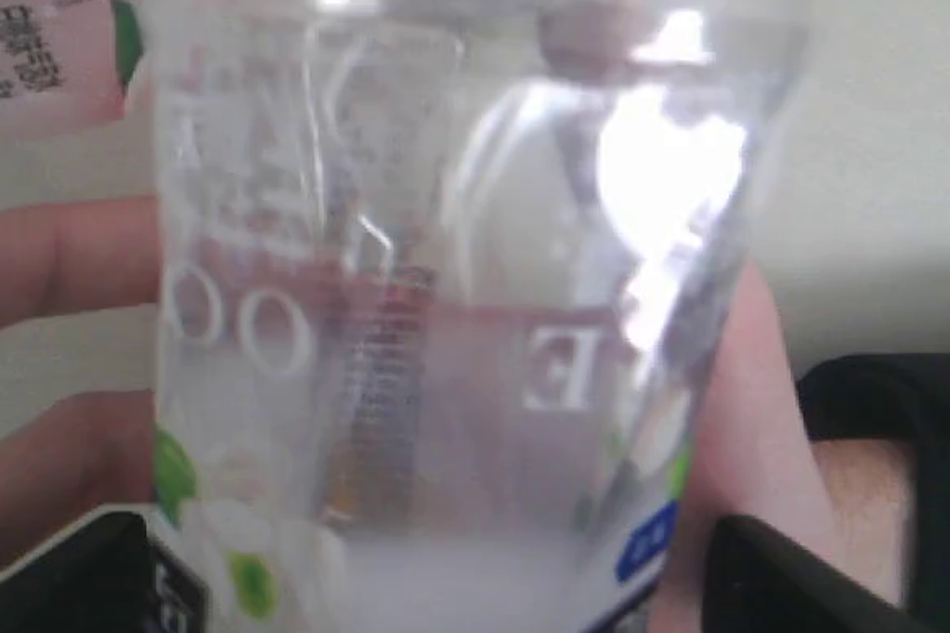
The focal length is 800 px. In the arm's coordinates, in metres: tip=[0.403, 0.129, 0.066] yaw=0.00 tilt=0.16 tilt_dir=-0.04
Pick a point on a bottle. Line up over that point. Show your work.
Bottle: at (8, 64)
Going straight down, the gripper lands at: (368, 362)
Error right in the image ≈ -0.056 m
Error up in the image ≈ 0.068 m
Image right, in the arm's axes = (cos(yaw), sin(yaw)) = (cos(0.00), sin(0.00)) = (1.000, 0.000)
Image up, in the arm's axes = (-sin(yaw), cos(yaw)) = (0.000, 1.000)
Move = error right × image right + error up × image up = -0.056 × (1.000, 0.000) + 0.068 × (0.000, 1.000) = (-0.056, 0.068) m
Goal = tip + move = (0.403, 0.129) + (-0.056, 0.068) = (0.347, 0.197) m
Length of the move = √((-0.056)² + 0.068²) = 0.088 m
Lined up to begin with (within 0.02 m)? 0.088 ≥ 0.02, so no
